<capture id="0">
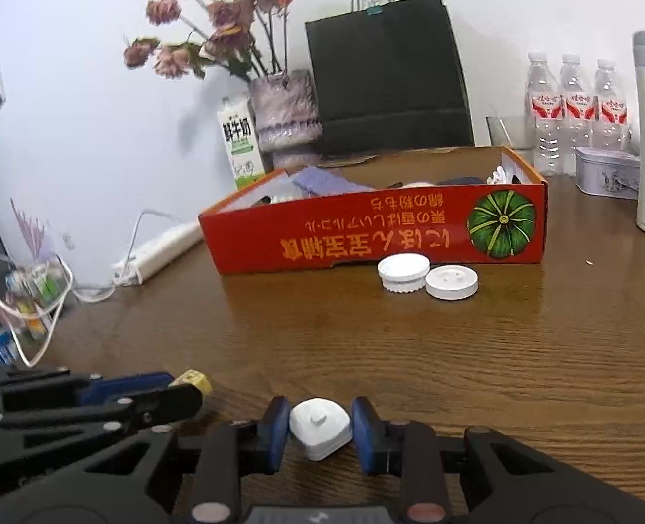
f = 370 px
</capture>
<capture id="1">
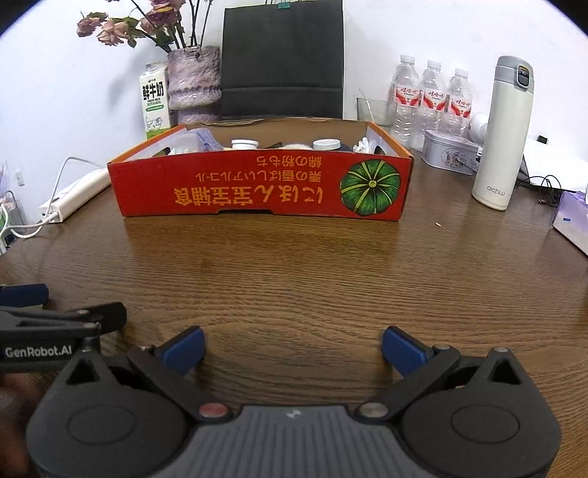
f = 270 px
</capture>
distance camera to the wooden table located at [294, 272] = 20 centimetres.
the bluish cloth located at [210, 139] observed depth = 34 centimetres.
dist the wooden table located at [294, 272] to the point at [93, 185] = 38 centimetres.
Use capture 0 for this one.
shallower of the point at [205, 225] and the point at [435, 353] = The point at [435, 353].
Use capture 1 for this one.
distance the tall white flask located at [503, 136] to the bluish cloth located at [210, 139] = 40 centimetres.
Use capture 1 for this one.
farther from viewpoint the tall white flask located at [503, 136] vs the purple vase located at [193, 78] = The purple vase.
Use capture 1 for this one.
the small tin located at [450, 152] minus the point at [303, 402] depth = 30 centimetres.
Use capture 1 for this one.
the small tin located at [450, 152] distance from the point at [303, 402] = 50 centimetres.
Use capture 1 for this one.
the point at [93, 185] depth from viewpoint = 34 centimetres.
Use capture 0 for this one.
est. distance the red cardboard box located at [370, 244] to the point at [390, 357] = 13 centimetres.
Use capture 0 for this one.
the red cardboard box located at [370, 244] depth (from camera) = 32 centimetres.
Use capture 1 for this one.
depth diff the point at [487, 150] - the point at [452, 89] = -15 centimetres.
